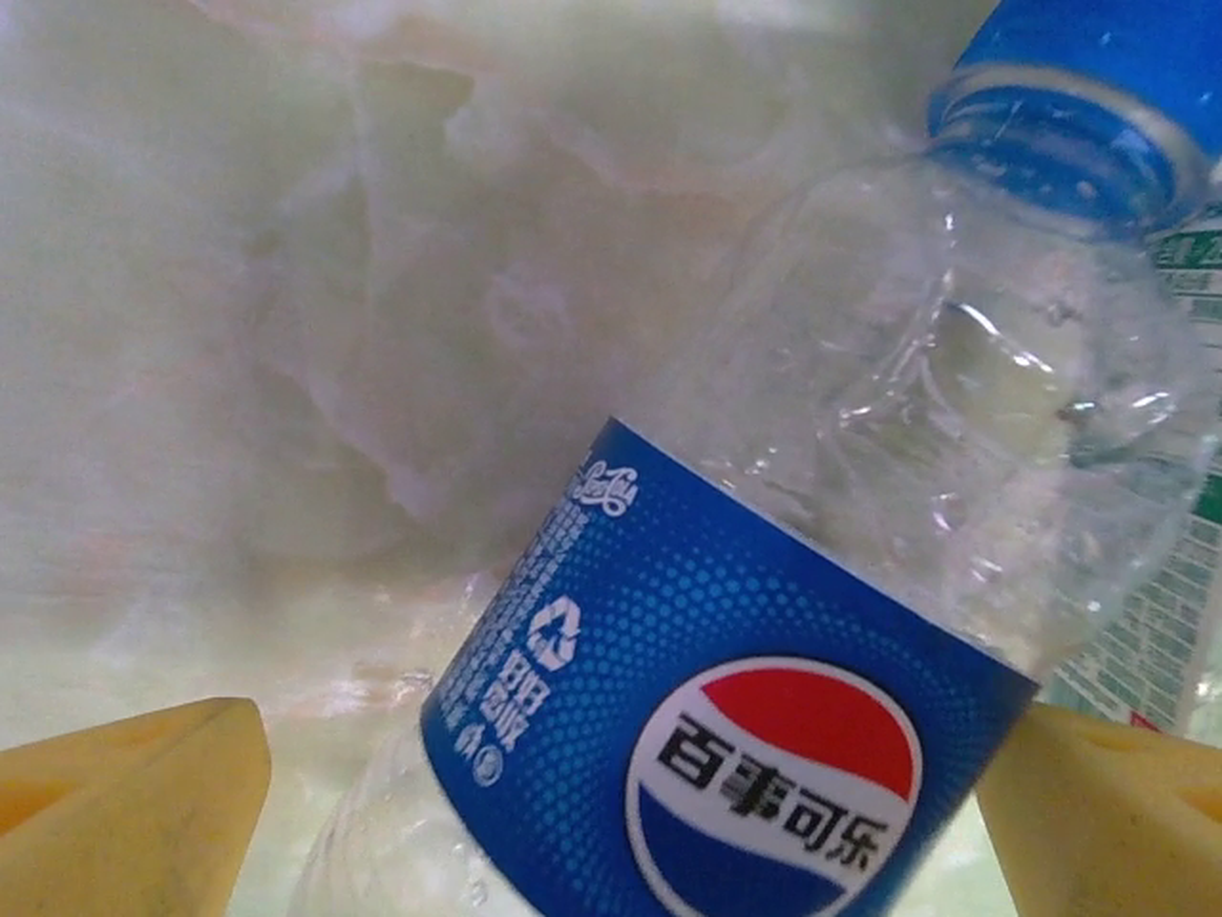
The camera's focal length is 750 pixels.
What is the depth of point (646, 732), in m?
0.067
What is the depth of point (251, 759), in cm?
9.5
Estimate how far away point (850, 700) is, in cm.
6.5
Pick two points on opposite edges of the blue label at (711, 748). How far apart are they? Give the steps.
Actual size ≈ 5.0 cm
Edge pixels: (490, 604), (906, 875)
Size in pixels = sqrt((906 - 490)^2 + (875 - 604)^2) = 496 px
